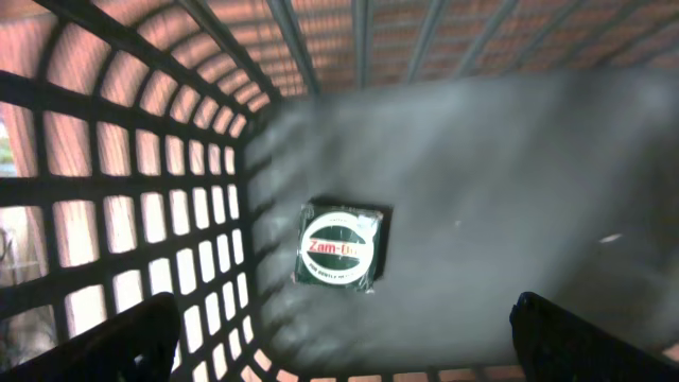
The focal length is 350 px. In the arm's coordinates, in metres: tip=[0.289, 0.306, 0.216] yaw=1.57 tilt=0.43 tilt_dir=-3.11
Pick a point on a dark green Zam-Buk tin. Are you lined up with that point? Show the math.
Dark green Zam-Buk tin: pixel (341, 228)
Spot straight below the gripper: (343, 229)
Offset right in the image ≈ -0.001 m
Offset up in the image ≈ 0.001 m
Image right, in the arm's axes = (cos(yaw), sin(yaw)) = (cos(1.57), sin(1.57)) = (0.001, 1.000)
Image up, in the arm's axes = (-sin(yaw), cos(yaw)) = (-1.000, 0.001)
Move = offset right * image right + offset up * image up = -0.001 * (0.001, 1.000) + 0.001 * (-1.000, 0.001) = (-0.001, -0.001) m
New position = tip + move = (0.289, 0.306) + (-0.001, -0.001) = (0.288, 0.305) m
Length of the move = sqrt((-0.001)^2 + (-0.001)^2) = 0.001 m
Lined up (within 0.02 m)? 0.001 < 0.02, so yes
